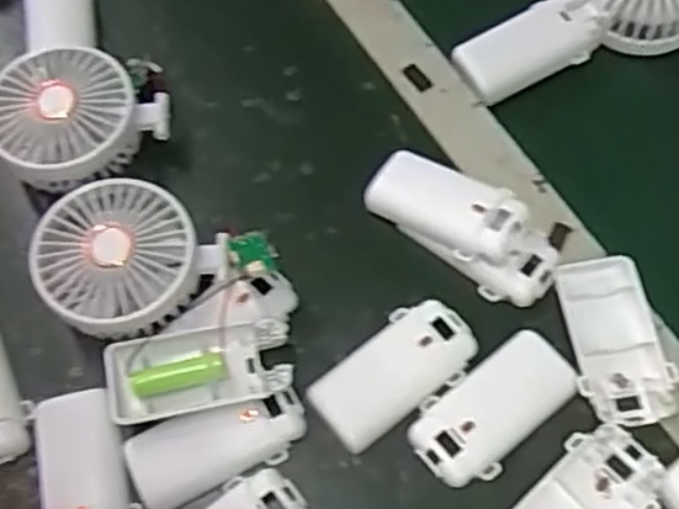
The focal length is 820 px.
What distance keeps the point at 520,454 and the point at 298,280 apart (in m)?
0.160

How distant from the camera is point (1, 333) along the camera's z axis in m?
0.468

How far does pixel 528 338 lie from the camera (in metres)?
0.454

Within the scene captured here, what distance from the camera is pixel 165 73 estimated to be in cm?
54.5

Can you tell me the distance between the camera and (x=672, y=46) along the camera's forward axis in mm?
564

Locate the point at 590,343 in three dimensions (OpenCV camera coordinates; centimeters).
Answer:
(14.1, 5.0, 45.7)

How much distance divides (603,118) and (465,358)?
223 millimetres

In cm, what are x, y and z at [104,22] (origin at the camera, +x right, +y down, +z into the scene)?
(-16.6, -16.3, 58.7)

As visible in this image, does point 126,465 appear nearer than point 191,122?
Yes

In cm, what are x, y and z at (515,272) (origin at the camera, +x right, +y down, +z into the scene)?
(10.0, 1.1, 46.4)

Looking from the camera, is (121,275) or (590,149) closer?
(121,275)

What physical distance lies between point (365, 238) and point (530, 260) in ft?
0.321

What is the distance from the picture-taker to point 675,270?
59.1cm

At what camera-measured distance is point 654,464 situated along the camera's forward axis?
418 mm

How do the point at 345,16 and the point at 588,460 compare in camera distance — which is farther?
the point at 345,16

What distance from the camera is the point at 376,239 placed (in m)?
0.492

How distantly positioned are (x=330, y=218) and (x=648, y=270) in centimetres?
25.0

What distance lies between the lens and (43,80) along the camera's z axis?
0.496 m

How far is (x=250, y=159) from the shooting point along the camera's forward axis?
0.517 meters

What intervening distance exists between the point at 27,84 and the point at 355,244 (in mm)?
221

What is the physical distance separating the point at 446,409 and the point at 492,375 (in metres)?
0.033
